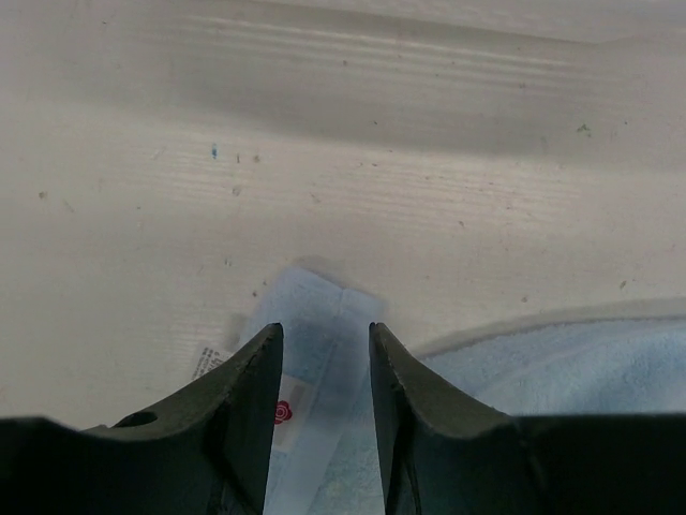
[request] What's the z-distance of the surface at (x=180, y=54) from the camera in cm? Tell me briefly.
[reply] Approximately 17.4 centimetres.
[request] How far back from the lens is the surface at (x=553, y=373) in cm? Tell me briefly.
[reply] About 18.4 centimetres.
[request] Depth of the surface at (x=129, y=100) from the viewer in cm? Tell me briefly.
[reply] 17.6 centimetres from the camera.
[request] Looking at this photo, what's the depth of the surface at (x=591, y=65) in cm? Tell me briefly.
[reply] Looks like 17.4 centimetres.
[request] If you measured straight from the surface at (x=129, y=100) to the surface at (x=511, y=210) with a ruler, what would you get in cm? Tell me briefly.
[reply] ~17.0 centimetres
